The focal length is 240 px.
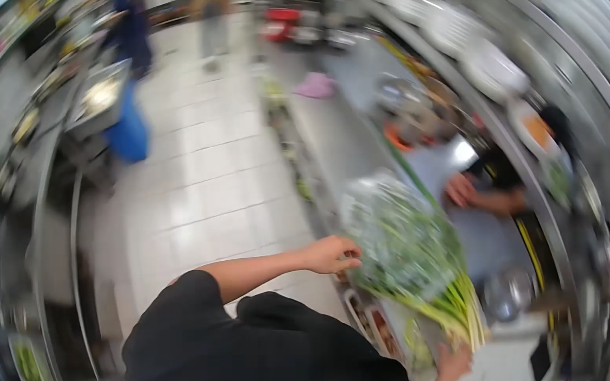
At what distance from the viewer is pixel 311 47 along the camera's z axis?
1229 millimetres

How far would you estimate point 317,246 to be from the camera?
49.1 cm

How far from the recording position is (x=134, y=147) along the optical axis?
1.490 m

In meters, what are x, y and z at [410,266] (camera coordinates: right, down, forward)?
(0.276, 0.203, 0.575)

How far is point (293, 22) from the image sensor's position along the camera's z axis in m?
1.200

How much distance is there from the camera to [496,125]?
0.391 metres

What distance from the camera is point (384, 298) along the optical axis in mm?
601

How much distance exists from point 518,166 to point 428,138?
0.586 metres

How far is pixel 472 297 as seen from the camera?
1.898ft

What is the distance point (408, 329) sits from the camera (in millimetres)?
572

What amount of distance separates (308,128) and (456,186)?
634mm

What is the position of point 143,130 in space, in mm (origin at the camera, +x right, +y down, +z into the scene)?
(-1195, -425, 1449)

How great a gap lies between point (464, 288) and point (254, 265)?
0.617 metres

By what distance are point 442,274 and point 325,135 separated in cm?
64.6

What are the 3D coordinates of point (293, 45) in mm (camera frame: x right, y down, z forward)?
(-72, -827, 1205)

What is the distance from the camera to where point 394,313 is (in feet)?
1.945

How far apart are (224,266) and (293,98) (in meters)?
0.869
